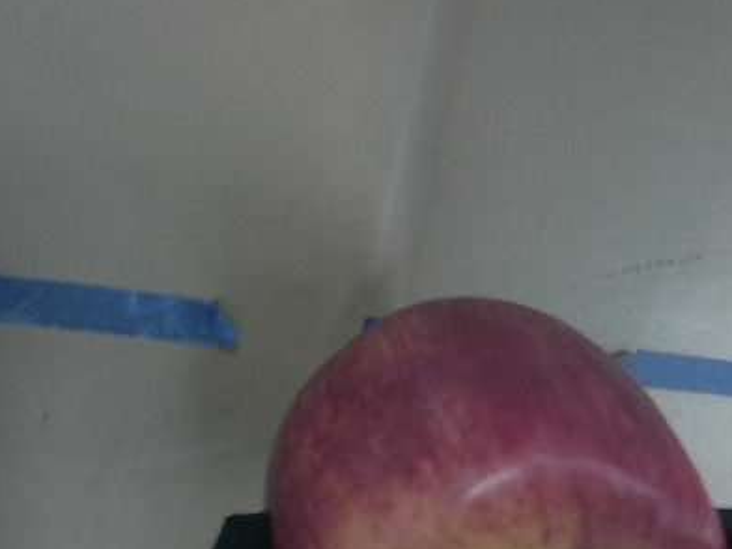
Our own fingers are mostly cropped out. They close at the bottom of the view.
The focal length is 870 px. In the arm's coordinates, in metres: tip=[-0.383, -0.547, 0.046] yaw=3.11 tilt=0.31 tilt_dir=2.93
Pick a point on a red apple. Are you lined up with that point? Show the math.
Red apple: at (490, 508)
Spot straight below the gripper: (484, 543)
Error right in the image ≈ -0.007 m
Error up in the image ≈ 0.018 m
Image right, in the arm's axes = (cos(yaw), sin(yaw)) = (cos(3.11), sin(3.11)) = (-1.000, 0.032)
Image up, in the arm's axes = (-sin(yaw), cos(yaw)) = (-0.032, -1.000)
Move = error right × image right + error up × image up = -0.007 × (-1.000, 0.032) + 0.018 × (-0.032, -1.000) = (0.006, -0.018) m
New position = tip + move = (-0.383, -0.547) + (0.006, -0.018) = (-0.377, -0.565) m
Distance to move = √(0.006² + (-0.018)²) = 0.019 m
Lined up (within 0.02 m)? 0.019 < 0.02, so yes
